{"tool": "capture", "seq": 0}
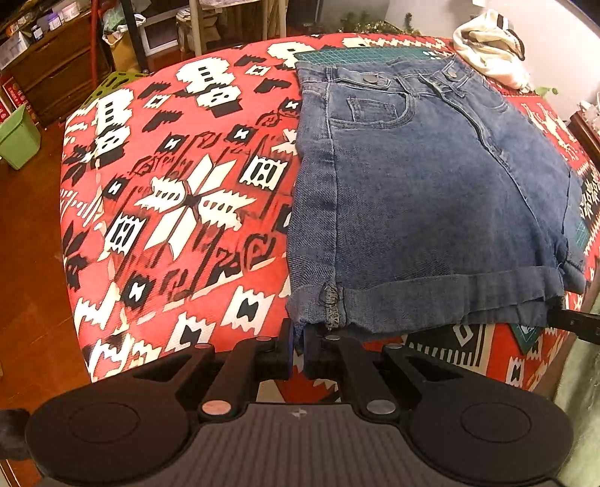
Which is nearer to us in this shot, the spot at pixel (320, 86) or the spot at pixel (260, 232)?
The spot at pixel (260, 232) is closest.

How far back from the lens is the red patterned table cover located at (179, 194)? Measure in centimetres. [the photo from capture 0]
It's 20.8 cm away.

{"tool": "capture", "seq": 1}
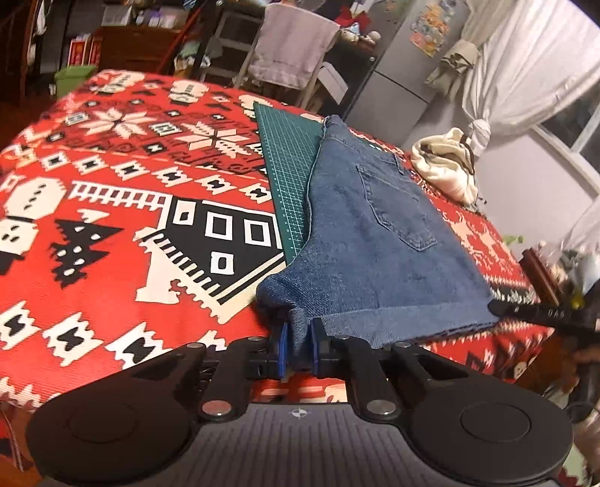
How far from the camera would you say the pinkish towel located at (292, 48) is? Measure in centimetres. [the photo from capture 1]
Around 90.7 cm.

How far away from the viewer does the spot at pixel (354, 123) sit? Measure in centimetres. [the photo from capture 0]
It's roughly 23.9 cm from the lens.

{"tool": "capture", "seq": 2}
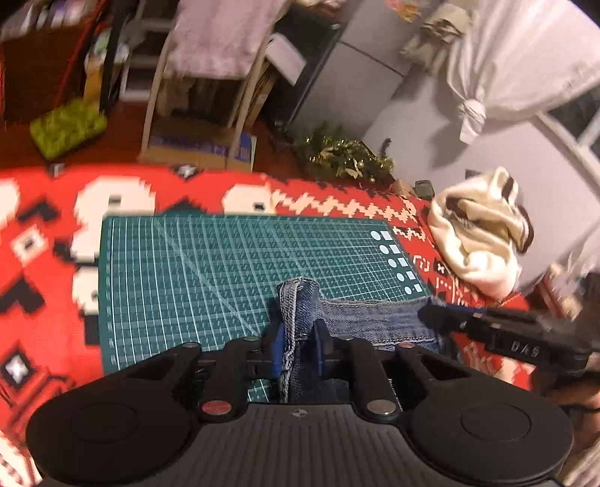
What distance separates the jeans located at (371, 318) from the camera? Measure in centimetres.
Close to 21.0 cm.

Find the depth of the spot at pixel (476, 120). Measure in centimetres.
It's 95.0 cm away.

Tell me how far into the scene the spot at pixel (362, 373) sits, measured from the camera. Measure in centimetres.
I'd say 7.7 cm.

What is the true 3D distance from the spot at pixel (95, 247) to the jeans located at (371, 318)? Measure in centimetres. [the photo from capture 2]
It's about 21.1 cm.

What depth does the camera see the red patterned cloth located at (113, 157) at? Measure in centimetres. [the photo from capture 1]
The red patterned cloth located at (113, 157) sits about 21.6 cm away.

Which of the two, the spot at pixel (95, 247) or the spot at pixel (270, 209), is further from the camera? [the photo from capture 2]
The spot at pixel (270, 209), I'd say.

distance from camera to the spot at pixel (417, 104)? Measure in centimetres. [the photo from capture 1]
151.5 cm.

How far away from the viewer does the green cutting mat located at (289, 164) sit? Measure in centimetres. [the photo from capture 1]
Its depth is about 33.4 cm.

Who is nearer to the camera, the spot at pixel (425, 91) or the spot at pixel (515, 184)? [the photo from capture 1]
The spot at pixel (515, 184) is nearer.

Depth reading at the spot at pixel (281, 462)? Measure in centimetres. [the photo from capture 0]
4.1 cm.

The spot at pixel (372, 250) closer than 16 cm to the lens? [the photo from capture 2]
No.

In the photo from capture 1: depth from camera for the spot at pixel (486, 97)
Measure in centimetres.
I'd say 110.1 cm.

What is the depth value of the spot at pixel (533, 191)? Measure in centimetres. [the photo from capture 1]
100.8 cm from the camera.

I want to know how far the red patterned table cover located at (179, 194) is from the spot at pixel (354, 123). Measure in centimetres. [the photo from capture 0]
I get 17.1 cm.

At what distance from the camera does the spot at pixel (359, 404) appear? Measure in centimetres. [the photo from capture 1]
6.1 cm from the camera.

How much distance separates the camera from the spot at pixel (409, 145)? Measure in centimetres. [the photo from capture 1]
173.9 cm or so.

